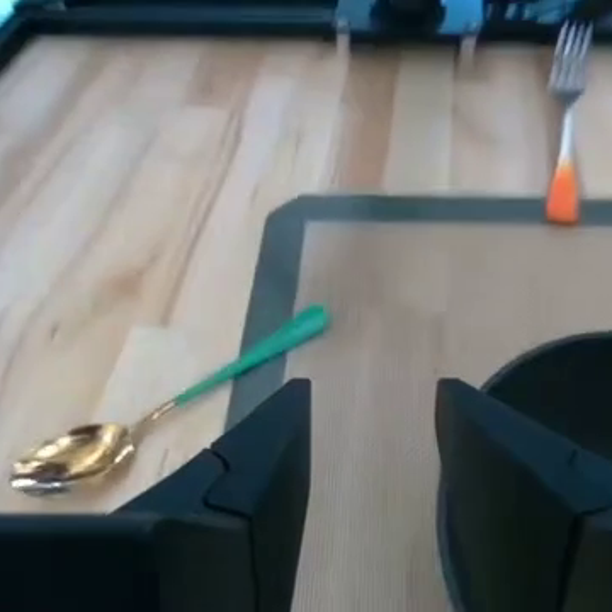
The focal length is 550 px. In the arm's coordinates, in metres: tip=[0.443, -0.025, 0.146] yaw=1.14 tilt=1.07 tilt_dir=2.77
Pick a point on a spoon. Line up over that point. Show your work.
Spoon: pixel (174, 403)
Going straight down, the gripper lands at: (389, 602)
Offset right in the picture ≈ -0.106 m
Offset up in the picture ≈ 0.093 m
Picture right, in the arm's axes = (cos(yaw), sin(yaw)) = (cos(1.14), sin(1.14)) = (0.418, 0.909)
Picture up, in the arm's axes = (-sin(yaw), cos(yaw)) = (-0.909, 0.418)
Move = offset right * picture right + offset up * picture up = -0.106 * (0.418, 0.909) + 0.093 * (-0.909, 0.418) = (-0.129, -0.057) m
New position = tip + move = (0.443, -0.025) + (-0.129, -0.057) = (0.314, -0.082) m
Distance to move = sqrt((-0.129)^2 + (-0.057)^2) = 0.141 m
Lined up already (within 0.02 m)? 0.141 >= 0.02, so no
